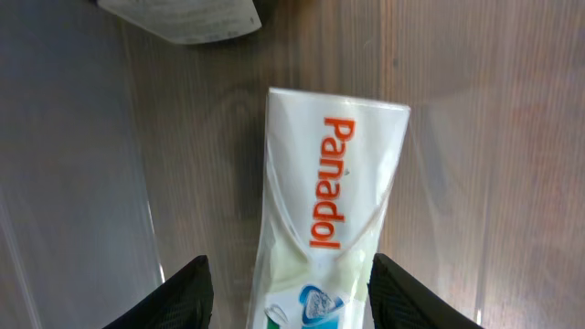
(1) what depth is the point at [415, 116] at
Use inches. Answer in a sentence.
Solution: In this image, the depth of the point at [415, 116] is roughly 5.4 in.
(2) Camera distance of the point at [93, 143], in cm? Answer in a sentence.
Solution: The depth of the point at [93, 143] is 13.9 cm.
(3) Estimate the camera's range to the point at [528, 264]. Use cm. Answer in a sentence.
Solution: The depth of the point at [528, 264] is 15.7 cm.
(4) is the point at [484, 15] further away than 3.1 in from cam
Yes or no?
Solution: Yes
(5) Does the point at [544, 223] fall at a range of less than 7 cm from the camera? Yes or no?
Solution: No
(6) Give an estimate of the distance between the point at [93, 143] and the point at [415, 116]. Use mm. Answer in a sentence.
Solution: The actual distance between the point at [93, 143] and the point at [415, 116] is close to 152 mm.
